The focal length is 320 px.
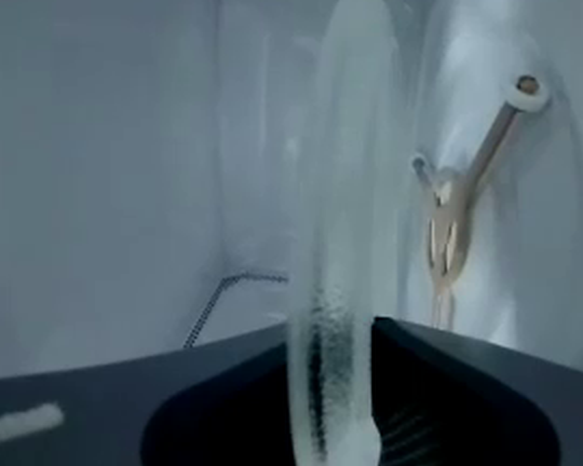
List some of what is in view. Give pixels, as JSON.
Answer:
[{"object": "clear glass turntable plate", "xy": [342, 203]}, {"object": "beige roller support", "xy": [471, 171]}]

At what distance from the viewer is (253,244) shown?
1.134 feet

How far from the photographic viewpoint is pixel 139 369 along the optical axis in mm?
76

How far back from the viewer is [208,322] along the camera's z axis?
328 mm

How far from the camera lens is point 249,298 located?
34.3 centimetres
